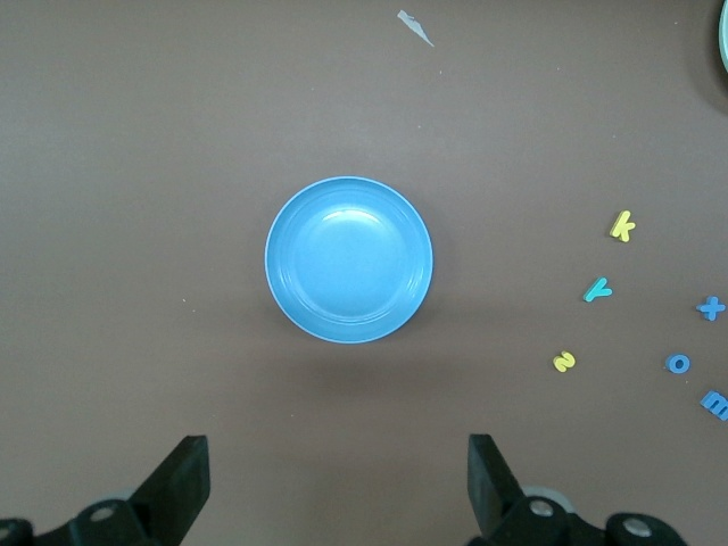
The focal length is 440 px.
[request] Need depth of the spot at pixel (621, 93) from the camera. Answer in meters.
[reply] 0.51
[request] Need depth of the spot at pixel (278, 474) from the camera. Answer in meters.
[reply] 0.59
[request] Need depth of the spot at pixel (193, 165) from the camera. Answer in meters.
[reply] 0.53
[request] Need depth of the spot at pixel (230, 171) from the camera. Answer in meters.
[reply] 0.53
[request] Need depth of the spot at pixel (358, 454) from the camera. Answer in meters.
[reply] 0.58
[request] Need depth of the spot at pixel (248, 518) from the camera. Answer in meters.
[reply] 0.60
